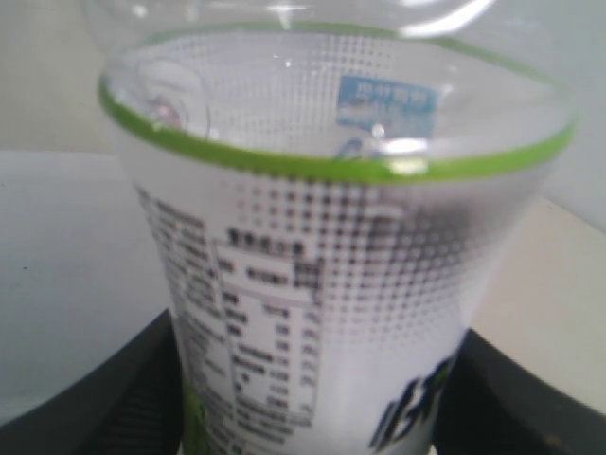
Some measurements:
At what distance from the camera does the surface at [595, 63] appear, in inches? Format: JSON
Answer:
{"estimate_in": 14.2}
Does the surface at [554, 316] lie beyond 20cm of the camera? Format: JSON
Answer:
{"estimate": true}
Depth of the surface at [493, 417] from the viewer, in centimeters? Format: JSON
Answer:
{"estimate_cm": 7.6}
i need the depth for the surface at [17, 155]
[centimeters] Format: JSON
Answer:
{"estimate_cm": 30.2}
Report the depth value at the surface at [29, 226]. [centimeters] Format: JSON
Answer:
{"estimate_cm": 24.7}
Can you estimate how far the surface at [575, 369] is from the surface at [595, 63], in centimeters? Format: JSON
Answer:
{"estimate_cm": 24.3}
